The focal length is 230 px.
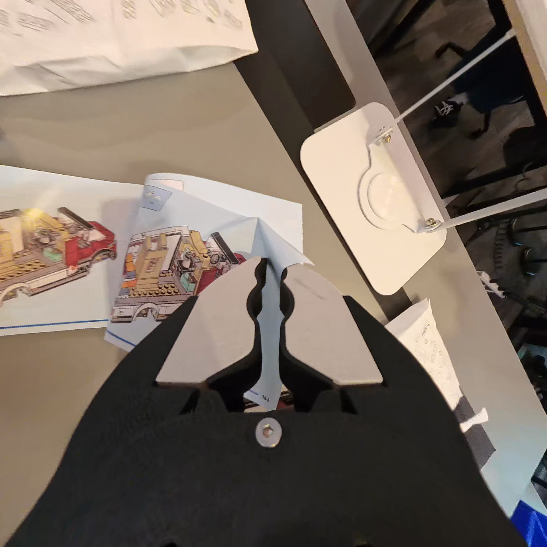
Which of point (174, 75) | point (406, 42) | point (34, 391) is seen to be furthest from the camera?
point (406, 42)

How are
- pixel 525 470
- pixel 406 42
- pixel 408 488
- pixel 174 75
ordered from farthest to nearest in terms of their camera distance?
1. pixel 406 42
2. pixel 525 470
3. pixel 174 75
4. pixel 408 488

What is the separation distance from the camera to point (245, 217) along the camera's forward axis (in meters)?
0.202

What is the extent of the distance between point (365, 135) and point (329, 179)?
8.7cm

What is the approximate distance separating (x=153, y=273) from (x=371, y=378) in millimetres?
170

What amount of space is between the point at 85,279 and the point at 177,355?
18.0 centimetres

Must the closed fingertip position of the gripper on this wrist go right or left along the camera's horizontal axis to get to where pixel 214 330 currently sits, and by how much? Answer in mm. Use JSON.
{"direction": "left", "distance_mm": 19}

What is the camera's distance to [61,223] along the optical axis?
0.624 feet

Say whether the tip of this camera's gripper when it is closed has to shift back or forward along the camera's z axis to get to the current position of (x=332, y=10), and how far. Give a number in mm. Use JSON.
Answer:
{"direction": "forward", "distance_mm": 148}

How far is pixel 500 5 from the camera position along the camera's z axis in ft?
2.948

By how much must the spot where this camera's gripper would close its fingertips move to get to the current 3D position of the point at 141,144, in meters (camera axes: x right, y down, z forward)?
(-0.123, -0.113, 0.071)

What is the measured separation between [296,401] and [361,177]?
0.926ft

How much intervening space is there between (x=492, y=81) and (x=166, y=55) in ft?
6.107

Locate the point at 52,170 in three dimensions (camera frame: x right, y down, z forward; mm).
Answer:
(-185, -86, 192)

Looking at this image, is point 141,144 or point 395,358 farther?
point 141,144

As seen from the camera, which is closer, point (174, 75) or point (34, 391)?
point (34, 391)

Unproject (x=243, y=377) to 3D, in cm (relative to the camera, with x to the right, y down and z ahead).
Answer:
(-0.9, 3.2, 7.1)

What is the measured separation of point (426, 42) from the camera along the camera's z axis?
1554mm

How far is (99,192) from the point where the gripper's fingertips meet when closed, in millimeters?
172

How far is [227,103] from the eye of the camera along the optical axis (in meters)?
0.244

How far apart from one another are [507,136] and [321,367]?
2.825m

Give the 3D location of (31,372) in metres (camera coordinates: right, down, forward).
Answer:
(-0.194, 0.080, 0.184)

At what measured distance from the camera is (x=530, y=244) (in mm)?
1930

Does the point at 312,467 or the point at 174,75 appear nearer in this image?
the point at 312,467

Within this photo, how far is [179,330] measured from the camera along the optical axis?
0.261ft

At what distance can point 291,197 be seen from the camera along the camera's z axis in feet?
0.873

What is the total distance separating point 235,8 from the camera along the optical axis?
8.66 inches
